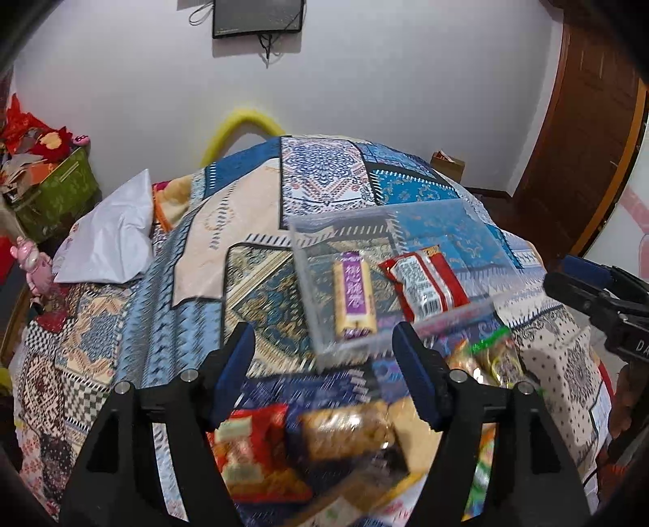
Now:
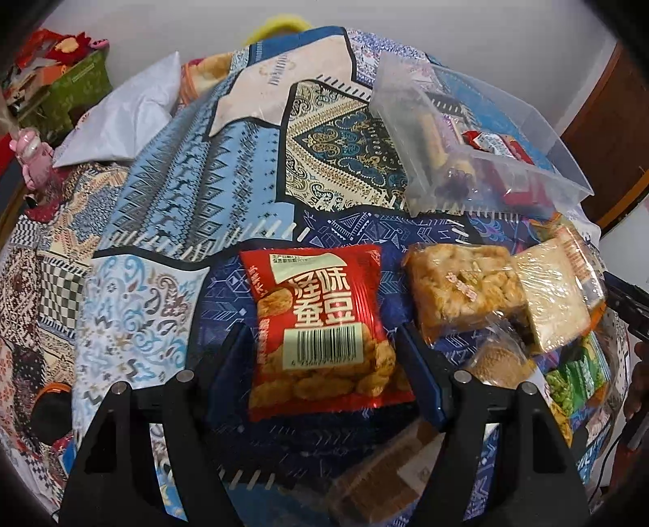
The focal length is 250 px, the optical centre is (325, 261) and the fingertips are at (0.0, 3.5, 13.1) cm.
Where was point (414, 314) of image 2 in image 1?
[307, 454]
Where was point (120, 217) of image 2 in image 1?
[124, 376]
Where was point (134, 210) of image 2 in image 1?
[133, 372]
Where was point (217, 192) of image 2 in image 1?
[184, 365]
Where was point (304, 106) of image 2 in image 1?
[238, 273]
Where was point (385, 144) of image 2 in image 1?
[302, 305]
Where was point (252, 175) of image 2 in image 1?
[203, 353]
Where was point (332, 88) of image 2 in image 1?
[261, 246]
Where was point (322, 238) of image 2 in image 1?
[252, 399]
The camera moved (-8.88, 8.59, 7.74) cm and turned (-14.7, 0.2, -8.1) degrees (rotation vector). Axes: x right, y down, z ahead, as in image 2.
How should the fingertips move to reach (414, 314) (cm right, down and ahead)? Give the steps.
In image 1: (307, 454)
Lens distortion: too large to triangulate
Depth by eye ~ 14.2 cm
Right of the camera ~ 5.4 cm
Down from the camera ~ 3.2 cm
From the fingertips = (right, down, depth) - fingertips = (5.4, 3.2, 14.2) - (0.0, 3.5, 13.1) = (5.4, -0.3, 1.1) cm
Would closing now pinch that exact spot? no
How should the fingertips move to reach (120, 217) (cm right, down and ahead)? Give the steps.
In image 1: (124, 376)
Lens distortion: too large to triangulate
Depth by eye ~ 15.8 cm
Right of the camera ~ -17.6 cm
Down from the camera ~ -3.8 cm
From the fingertips = (right, down, depth) - fingertips = (-17.6, -3.8, 15.8) - (0.0, 3.5, 13.1) = (-17.6, -7.3, 2.7) cm
Would closing now pinch that exact spot? no
